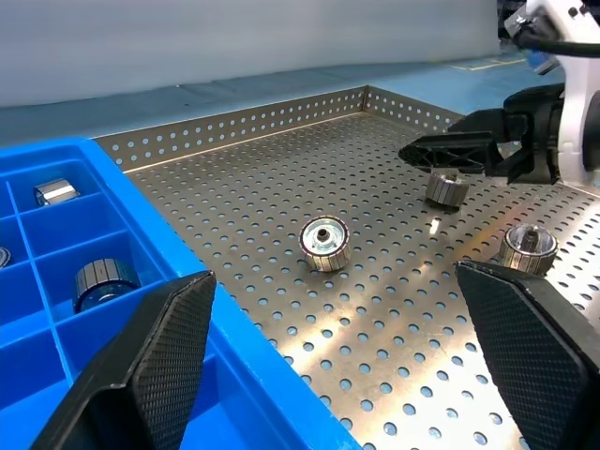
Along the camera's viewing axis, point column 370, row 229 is 32.1 centimetres out.
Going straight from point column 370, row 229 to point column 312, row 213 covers 5.4 centimetres.
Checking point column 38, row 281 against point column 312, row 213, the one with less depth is point column 38, row 281.
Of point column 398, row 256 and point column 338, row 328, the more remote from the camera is point column 398, row 256.
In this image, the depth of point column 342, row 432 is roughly 11.6 centimetres.
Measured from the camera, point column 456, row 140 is 29.5 centimetres away.
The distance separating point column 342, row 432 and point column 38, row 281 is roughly 16.7 centimetres.
